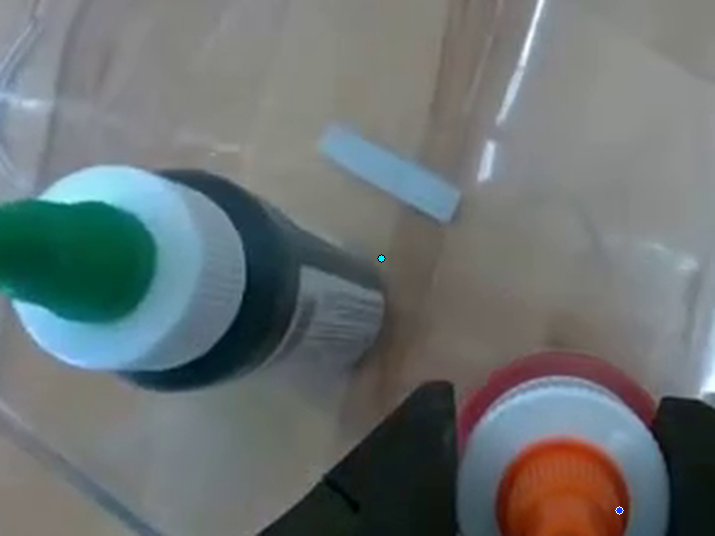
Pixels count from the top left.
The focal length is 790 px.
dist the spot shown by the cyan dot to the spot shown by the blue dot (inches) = 4.8
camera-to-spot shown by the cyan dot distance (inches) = 7.8
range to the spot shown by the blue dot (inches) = 3.2
